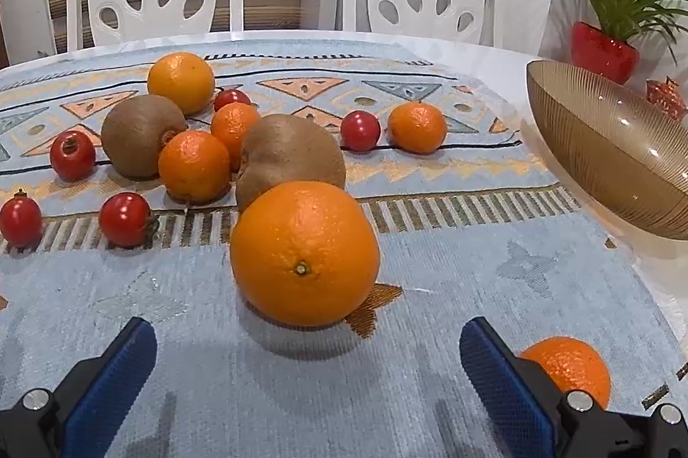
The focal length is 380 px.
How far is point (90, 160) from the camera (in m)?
0.223
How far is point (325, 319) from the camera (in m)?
0.138
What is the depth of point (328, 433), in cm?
12.1
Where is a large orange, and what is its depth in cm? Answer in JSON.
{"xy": [303, 246], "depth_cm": 12.7}
